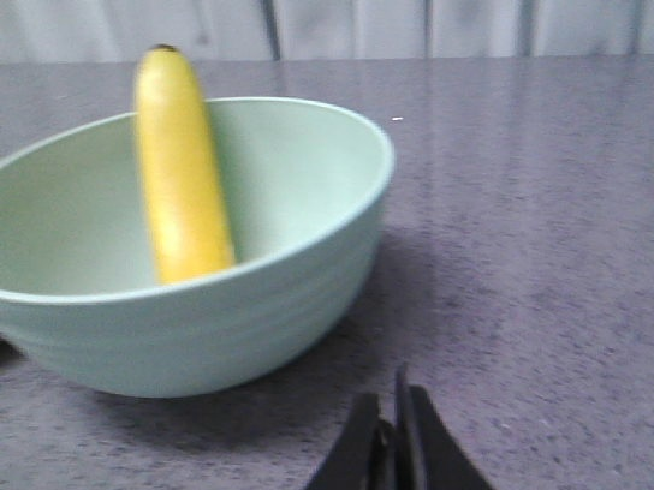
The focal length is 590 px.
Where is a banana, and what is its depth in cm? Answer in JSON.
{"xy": [190, 240], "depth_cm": 30.3}
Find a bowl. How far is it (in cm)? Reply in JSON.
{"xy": [305, 167], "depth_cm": 35.5}
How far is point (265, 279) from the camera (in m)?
0.21
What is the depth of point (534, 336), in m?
0.31
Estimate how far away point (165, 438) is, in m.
0.27
